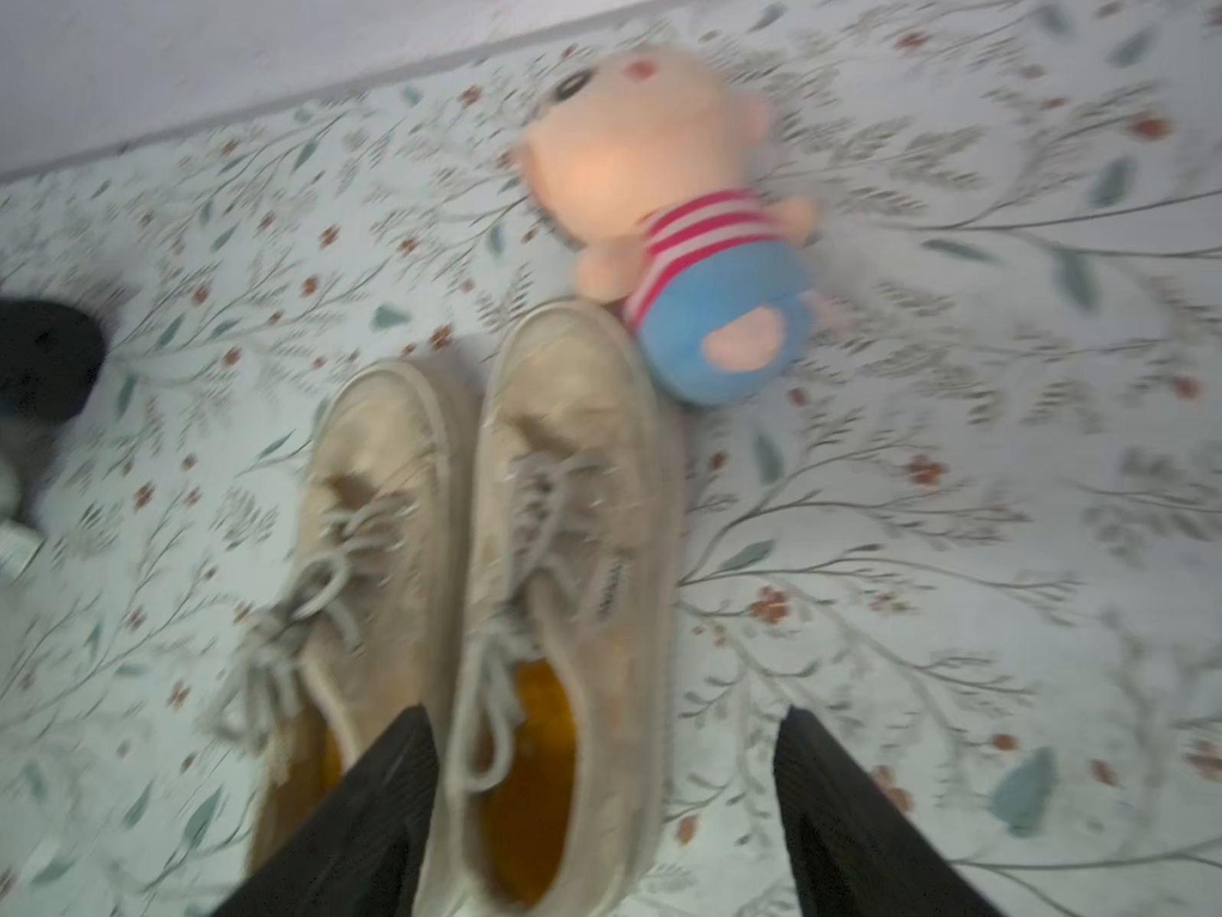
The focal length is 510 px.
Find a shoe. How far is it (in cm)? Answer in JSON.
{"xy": [558, 737], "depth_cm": 18.3}
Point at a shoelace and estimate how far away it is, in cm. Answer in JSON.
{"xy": [543, 494], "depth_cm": 21.4}
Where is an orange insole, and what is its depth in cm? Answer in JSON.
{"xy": [528, 807], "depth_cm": 18.2}
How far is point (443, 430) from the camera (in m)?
0.264
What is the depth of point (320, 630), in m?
0.199
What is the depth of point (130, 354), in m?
0.406
